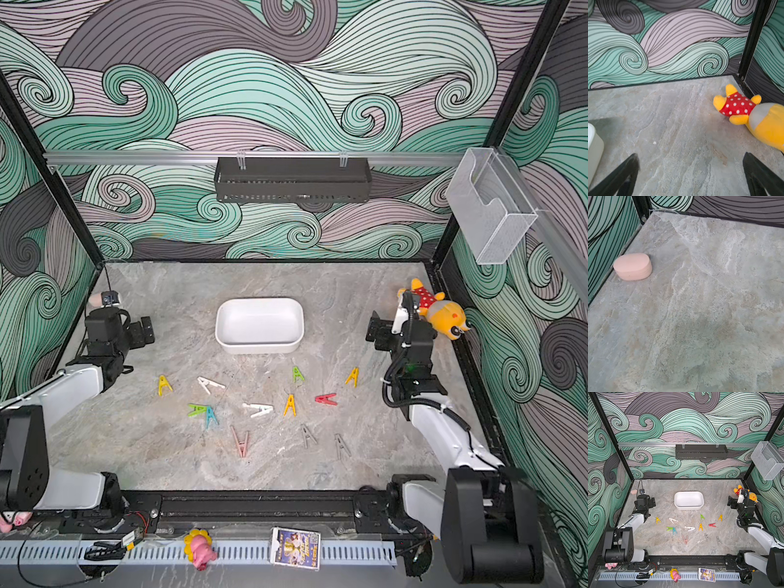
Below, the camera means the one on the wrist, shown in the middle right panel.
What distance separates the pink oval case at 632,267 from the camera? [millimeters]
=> 279
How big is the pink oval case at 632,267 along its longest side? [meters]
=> 0.059
